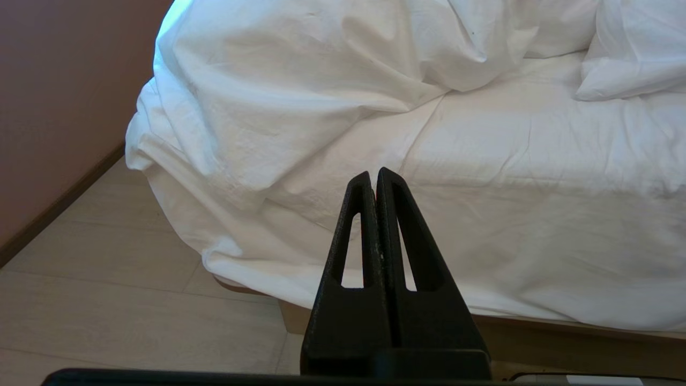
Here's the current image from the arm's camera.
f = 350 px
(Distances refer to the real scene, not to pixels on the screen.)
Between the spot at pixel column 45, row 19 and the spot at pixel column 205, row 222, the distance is 105.1 cm.
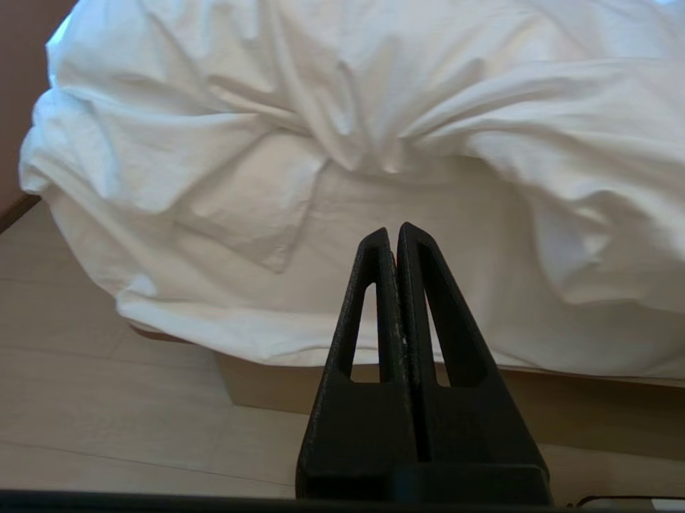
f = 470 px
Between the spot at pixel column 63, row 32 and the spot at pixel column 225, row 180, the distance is 25.3 cm.
